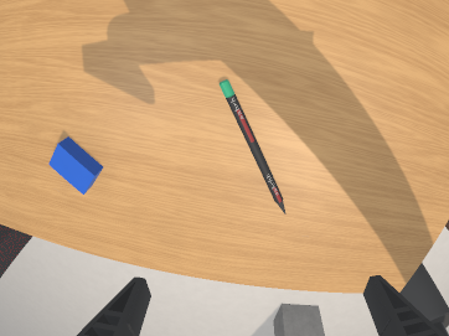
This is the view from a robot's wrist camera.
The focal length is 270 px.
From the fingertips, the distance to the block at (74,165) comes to 20 cm.
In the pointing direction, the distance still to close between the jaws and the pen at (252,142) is 13 cm.
